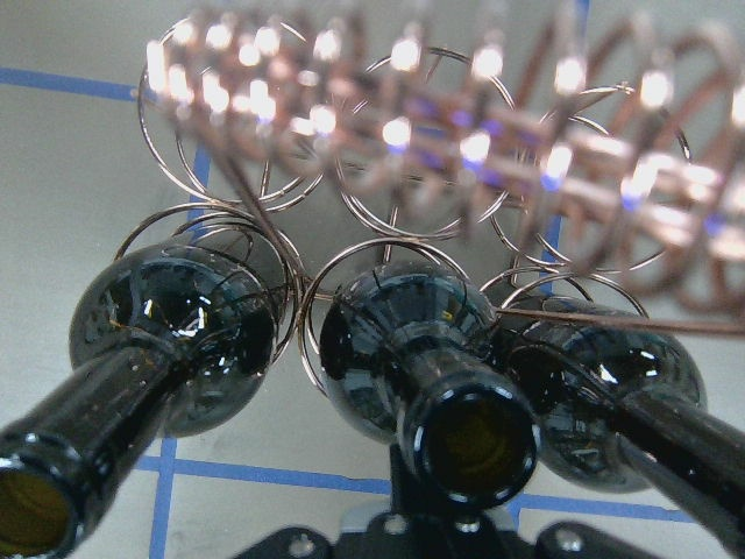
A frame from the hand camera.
**In 3D, how far are the fingertips from the near-black wine bottle near (643, 398) (inches)? Just the number.**
3.2

